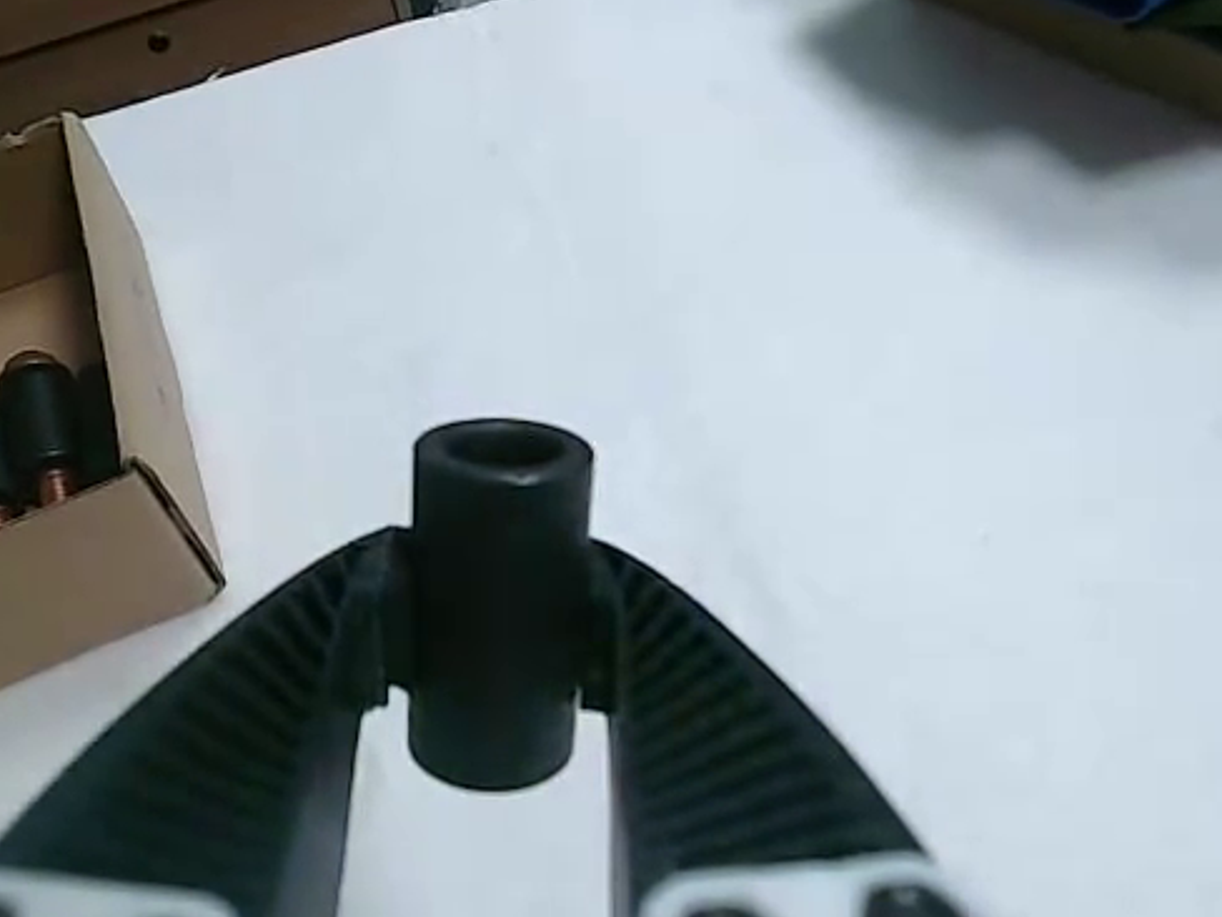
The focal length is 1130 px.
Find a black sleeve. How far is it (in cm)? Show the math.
Pixel: (499, 630)
Opposite edges: (491, 791), (515, 418)
Size in the image = √((515 − 491)² + (791 − 418)²) = 374 px
Actual size ≈ 4.4 cm
Depth = focal length × actual size / size in the image = 1130 × 4.4 / 374 = 13.3 cm
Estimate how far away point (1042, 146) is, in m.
0.32
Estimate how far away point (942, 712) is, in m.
0.22
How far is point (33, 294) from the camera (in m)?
0.35
